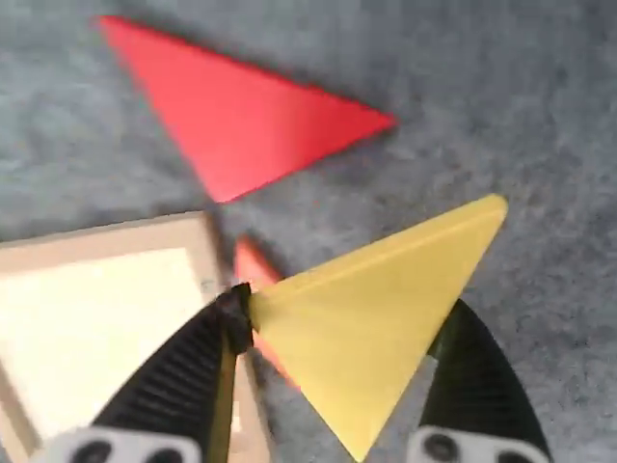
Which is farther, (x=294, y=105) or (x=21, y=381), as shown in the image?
(x=21, y=381)

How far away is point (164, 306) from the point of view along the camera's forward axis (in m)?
0.178

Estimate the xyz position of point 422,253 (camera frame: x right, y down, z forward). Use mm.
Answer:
(28, 6, 102)

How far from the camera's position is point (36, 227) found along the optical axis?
176 millimetres

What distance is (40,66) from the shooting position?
15.1 centimetres

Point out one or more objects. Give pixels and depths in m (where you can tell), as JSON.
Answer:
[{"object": "yellow triangle", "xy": [377, 318]}, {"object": "red triangle", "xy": [240, 122], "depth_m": 0.143}]

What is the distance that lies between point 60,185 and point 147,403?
118mm

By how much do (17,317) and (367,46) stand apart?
0.568 feet

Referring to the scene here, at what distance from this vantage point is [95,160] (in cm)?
16.3

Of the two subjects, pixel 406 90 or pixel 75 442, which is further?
pixel 406 90

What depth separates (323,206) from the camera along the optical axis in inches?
6.41

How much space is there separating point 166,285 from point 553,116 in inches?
5.99

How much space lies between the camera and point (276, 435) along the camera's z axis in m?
0.209

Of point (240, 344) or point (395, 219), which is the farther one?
point (395, 219)

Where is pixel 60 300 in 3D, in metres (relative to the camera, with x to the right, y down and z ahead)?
(-0.099, 0.030, 0.178)

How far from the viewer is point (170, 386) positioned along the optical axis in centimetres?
8.8

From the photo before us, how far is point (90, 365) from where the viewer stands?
190mm

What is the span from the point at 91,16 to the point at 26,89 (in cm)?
3.7
